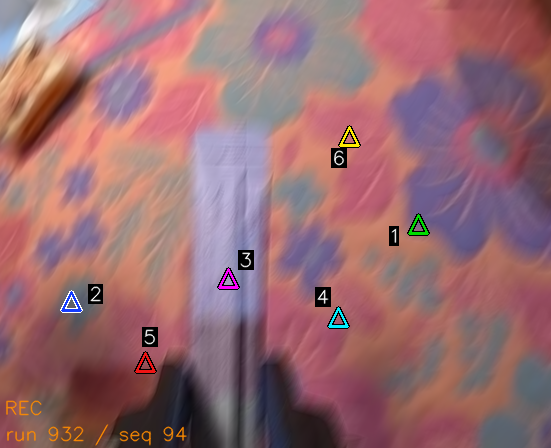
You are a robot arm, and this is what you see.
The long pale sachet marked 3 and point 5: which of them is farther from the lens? Farther: point 5
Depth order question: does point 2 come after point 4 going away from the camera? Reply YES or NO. YES
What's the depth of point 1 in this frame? About 8.3 inches from the camera.
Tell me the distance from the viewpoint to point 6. It's roughly 9.4 inches from the lens.
